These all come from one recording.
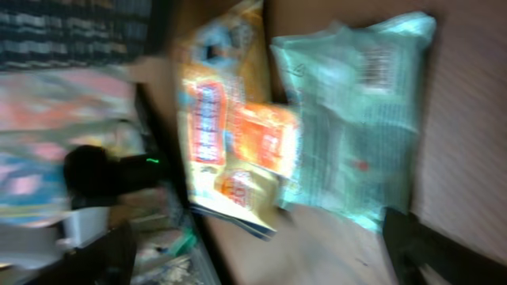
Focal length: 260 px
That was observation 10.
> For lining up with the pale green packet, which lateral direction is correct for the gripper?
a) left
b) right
b
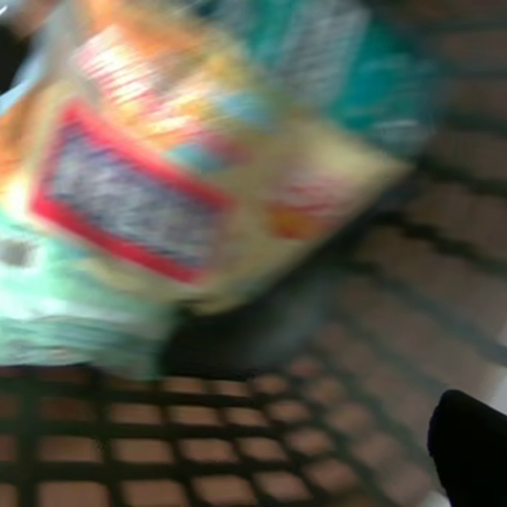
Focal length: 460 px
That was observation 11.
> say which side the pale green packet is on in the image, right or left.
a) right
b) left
b
